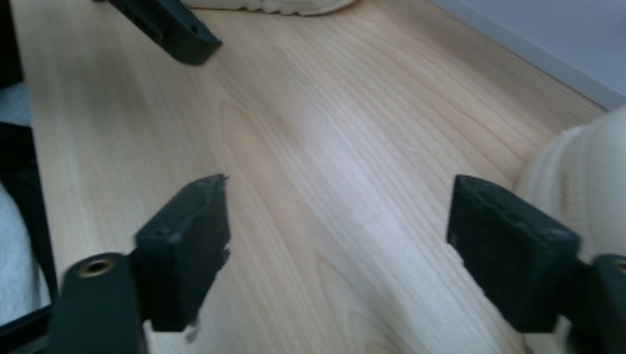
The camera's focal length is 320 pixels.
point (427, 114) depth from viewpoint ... 0.20m
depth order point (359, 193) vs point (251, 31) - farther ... point (251, 31)
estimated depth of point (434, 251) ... 0.16m
